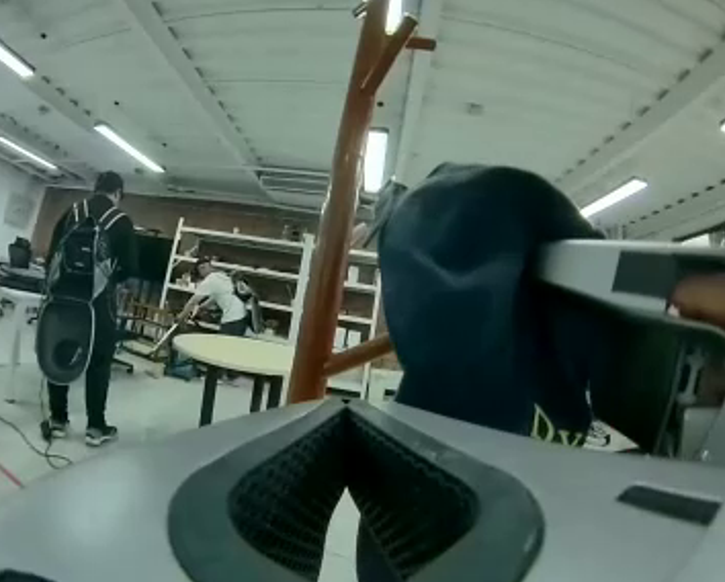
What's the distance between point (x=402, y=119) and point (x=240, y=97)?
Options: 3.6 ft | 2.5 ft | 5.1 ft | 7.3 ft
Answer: 5.1 ft
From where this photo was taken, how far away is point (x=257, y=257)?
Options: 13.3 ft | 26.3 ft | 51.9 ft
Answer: 13.3 ft
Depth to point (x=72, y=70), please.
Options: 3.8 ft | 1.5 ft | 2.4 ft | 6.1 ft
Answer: 6.1 ft
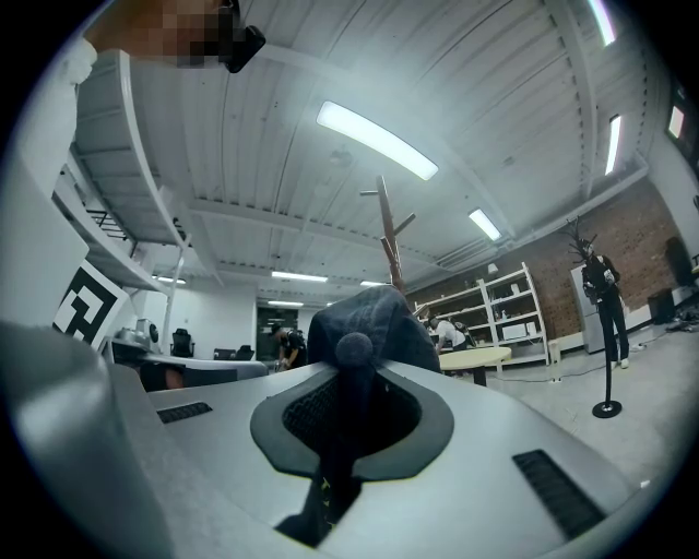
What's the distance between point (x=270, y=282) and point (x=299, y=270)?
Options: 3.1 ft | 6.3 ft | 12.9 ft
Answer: 3.1 ft
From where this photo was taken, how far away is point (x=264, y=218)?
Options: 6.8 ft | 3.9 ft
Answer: 6.8 ft
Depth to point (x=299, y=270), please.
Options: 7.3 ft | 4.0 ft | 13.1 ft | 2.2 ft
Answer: 13.1 ft
